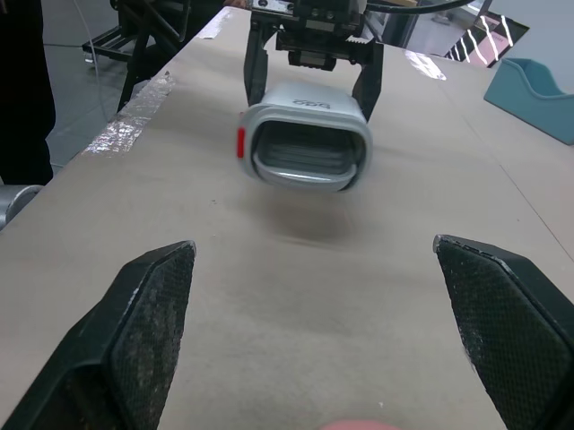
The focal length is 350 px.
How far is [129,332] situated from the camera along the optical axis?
0.201ft

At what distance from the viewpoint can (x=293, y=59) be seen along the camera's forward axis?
0.852 ft

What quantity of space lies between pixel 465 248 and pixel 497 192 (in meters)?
0.30

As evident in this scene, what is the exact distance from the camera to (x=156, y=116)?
0.30 metres

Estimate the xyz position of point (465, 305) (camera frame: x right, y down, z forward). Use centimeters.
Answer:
(4.2, 2.2, 8.4)

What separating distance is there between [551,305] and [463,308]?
26mm

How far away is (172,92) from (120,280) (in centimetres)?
31.7

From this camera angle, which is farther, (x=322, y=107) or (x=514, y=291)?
(x=322, y=107)

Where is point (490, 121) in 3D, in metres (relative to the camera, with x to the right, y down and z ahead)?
(0.285, -0.134, 0.495)

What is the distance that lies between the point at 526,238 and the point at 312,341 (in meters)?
0.22

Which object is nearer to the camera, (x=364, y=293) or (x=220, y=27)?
(x=364, y=293)

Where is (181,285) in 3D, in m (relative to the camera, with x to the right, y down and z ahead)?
(-0.027, 0.017, 0.087)

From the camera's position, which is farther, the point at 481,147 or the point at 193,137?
the point at 481,147

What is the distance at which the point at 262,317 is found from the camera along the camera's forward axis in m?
0.17

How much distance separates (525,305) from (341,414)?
10.8 centimetres

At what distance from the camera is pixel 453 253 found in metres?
0.09

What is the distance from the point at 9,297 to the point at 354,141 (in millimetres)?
178

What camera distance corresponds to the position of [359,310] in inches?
7.47

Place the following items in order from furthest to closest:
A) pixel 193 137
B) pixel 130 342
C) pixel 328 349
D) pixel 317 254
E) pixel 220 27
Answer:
1. pixel 220 27
2. pixel 193 137
3. pixel 317 254
4. pixel 328 349
5. pixel 130 342

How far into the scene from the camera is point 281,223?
228 millimetres

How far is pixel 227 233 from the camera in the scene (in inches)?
8.38

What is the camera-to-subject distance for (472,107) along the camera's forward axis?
1.720ft

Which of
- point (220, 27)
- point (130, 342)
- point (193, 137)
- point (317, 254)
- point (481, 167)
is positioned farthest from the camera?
point (220, 27)
